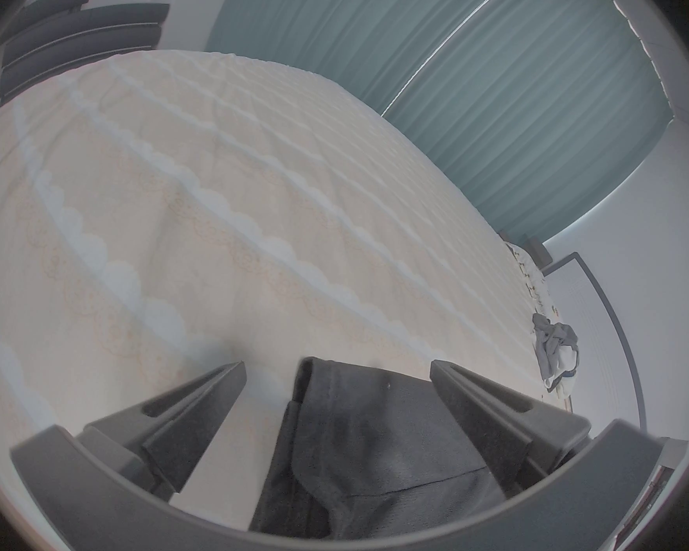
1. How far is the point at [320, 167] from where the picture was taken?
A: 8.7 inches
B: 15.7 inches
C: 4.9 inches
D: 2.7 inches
A: 8.7 inches
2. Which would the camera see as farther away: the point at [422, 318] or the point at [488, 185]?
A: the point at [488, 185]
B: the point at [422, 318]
A: the point at [488, 185]
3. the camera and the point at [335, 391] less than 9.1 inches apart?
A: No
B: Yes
B: Yes
